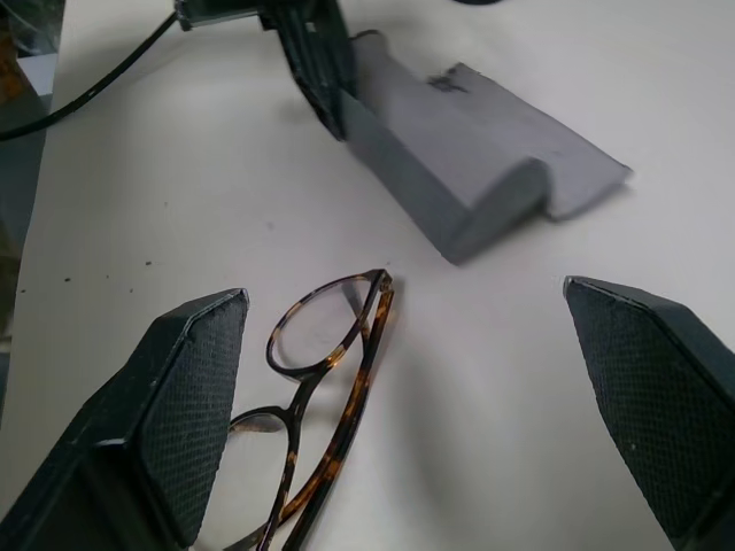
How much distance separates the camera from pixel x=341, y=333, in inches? 7.5 inches.
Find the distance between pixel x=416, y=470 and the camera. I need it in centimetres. 15.6 centimetres.
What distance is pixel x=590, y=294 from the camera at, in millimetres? 91 millimetres.
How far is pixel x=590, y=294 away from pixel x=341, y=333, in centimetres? 11.6 centimetres.
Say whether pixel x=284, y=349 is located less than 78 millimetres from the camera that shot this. No.
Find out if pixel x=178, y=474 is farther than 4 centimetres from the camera Yes.
